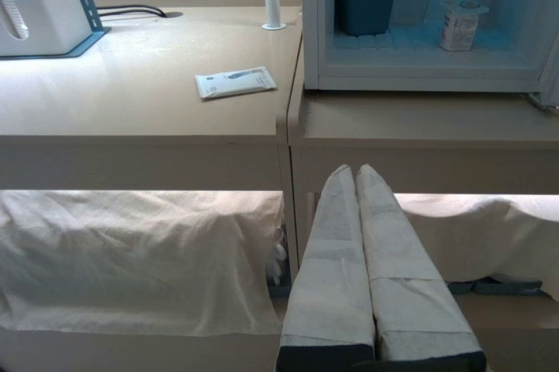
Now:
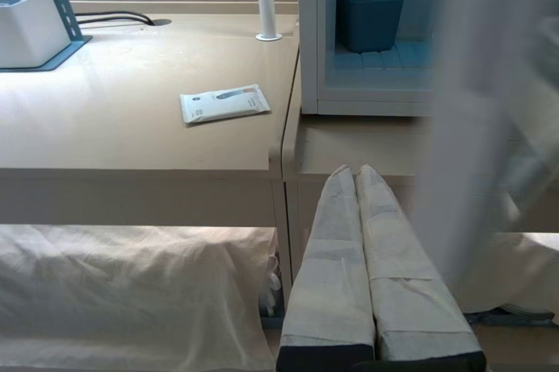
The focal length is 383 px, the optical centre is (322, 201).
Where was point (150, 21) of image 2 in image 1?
[164, 13]
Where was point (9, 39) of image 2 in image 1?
[40, 28]
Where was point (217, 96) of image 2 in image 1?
[228, 76]
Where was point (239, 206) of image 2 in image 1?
[249, 169]
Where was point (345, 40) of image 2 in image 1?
[343, 25]
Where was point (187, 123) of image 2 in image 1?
[202, 98]
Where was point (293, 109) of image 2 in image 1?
[297, 85]
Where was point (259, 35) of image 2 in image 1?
[265, 24]
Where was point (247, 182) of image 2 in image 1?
[257, 147]
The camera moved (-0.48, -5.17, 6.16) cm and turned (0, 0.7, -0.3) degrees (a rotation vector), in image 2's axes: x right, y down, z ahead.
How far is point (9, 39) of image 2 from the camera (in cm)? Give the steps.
In image 1: (40, 28)
Lens distortion: small
With the camera's turn undone = (40, 28) rotated by (0, -0.7, 0.3) degrees = (34, 25)
Parallax in x = 34 − 9 = 25 px
Pixels from centre = 34 − 322 = -288 px
Depth = (focal length × move right − pixels from centre × move ahead) ÷ parallax = (383 × (-0.48) − (-288) × 6.16) ÷ 25 = (-183.84 − (-1774.08)) ÷ 25 = 1590.24 ÷ 25 = 63.6 cm
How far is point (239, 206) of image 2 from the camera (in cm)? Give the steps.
In image 1: (249, 169)
Lens distortion: small
With the camera's turn undone = (249, 169) rotated by (0, -0.7, 0.3) degrees = (244, 169)
Parallax in y = 169 − 206 = -37 px
Pixels from centre = 169 − 201 = -32 px
Depth = (focal length × move down − pixels from centre × move ahead) ÷ parallax = (383 × (-5.17) − (-32) × 6.16) ÷ (-37) = (-1980.11 − (-197.12)) ÷ (-37) = -1782.99 ÷ (-37) = 48.2 cm
